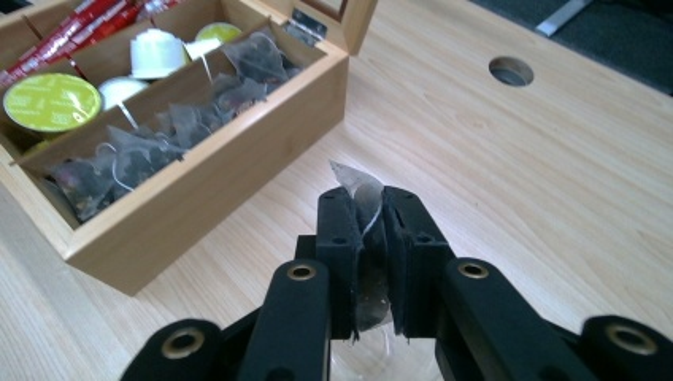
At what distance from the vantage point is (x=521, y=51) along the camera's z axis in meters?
0.397

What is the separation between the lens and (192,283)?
9.70 inches

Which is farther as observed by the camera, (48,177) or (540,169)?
(540,169)

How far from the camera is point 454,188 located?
29.8cm

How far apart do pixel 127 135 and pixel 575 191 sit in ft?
1.162

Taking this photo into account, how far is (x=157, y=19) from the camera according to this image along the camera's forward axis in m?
0.286

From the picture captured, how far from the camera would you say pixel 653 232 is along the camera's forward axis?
28.4 cm

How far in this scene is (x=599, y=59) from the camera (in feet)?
4.570

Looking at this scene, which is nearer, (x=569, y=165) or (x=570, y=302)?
(x=570, y=302)

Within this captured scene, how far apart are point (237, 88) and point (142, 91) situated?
67 millimetres

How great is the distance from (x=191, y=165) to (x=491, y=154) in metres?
0.257

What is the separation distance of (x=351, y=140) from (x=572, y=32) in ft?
5.437

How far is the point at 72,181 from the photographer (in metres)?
0.213

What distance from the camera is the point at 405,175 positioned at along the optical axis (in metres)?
0.303

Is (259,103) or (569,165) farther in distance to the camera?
(569,165)

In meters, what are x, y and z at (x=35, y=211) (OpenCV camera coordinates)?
(-0.166, 0.011, 0.190)

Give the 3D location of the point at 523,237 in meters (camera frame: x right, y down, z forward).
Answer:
(0.152, 0.037, 0.277)

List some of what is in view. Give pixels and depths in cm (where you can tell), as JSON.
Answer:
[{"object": "mesh tea bag", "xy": [361, 194]}, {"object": "wooden tea box", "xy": [197, 197], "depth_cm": 23.1}]
